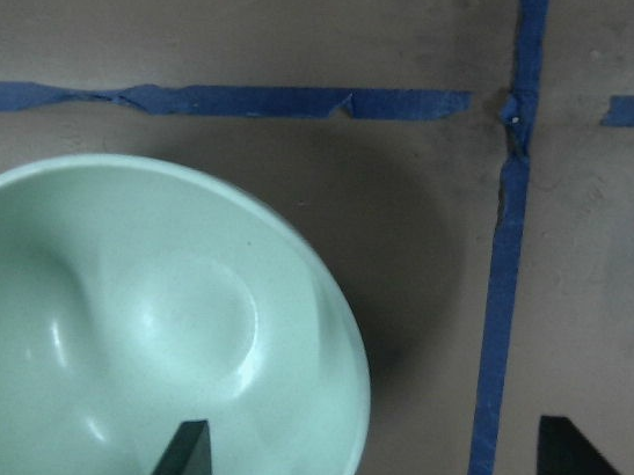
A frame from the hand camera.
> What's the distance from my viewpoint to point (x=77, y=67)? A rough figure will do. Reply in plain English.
In camera coordinates, point (x=77, y=67) has a depth of 182 mm.
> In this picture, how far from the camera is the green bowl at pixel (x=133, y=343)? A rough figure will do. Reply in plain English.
In this image, the depth of the green bowl at pixel (x=133, y=343) is roughly 204 mm.
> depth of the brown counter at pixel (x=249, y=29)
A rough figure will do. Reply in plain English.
By my estimate, the brown counter at pixel (x=249, y=29) is 175 mm from the camera.
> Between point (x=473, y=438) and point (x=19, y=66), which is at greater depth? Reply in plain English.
Seen from the camera, of point (x=473, y=438) and point (x=19, y=66) the further one is point (x=473, y=438).
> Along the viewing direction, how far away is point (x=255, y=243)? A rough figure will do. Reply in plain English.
The camera is separated from point (x=255, y=243) by 181 mm.
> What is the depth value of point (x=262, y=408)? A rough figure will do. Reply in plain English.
From where the picture was taken, point (x=262, y=408) is about 194 mm away.
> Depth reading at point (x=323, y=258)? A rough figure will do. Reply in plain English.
From where the picture was taken, point (x=323, y=258) is about 194 mm away.
